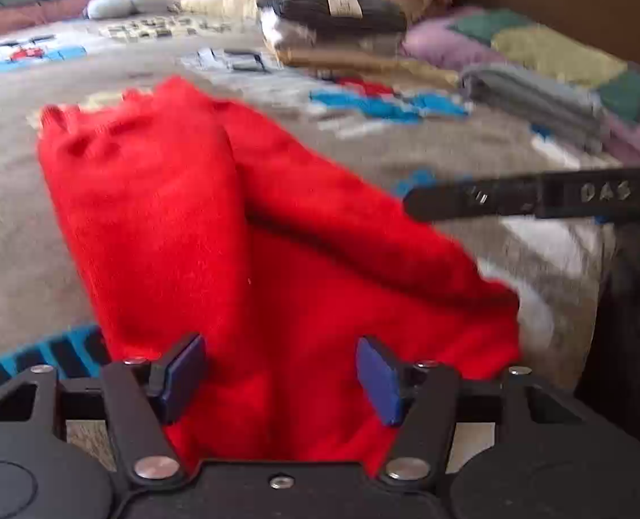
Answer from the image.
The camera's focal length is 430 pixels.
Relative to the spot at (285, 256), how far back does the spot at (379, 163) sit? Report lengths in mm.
123 millimetres.
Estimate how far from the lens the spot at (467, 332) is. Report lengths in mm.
195 millimetres.
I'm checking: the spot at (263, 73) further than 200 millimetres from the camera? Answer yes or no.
Yes.
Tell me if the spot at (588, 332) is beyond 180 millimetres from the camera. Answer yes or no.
Yes.
